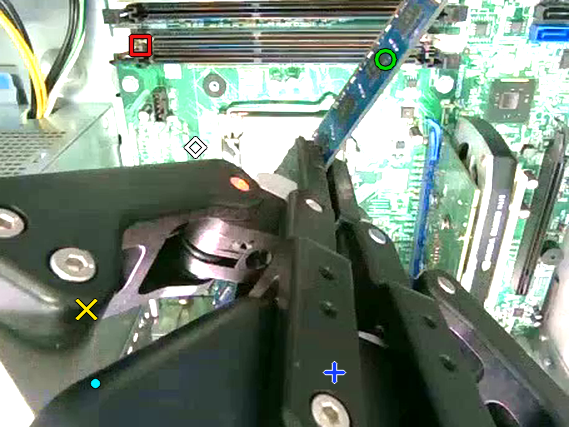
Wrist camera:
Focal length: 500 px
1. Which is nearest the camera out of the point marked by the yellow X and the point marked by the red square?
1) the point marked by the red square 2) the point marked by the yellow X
2) the point marked by the yellow X
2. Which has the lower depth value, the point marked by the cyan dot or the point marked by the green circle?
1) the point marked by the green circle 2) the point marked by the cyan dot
2) the point marked by the cyan dot
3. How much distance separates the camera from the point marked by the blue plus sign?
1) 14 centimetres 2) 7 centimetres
2) 7 centimetres
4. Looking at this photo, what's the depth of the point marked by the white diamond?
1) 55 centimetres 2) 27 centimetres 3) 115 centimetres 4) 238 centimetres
2) 27 centimetres
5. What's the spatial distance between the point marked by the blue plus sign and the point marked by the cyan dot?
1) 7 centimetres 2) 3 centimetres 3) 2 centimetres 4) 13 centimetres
2) 3 centimetres
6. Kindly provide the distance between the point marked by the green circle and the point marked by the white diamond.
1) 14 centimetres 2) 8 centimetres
1) 14 centimetres
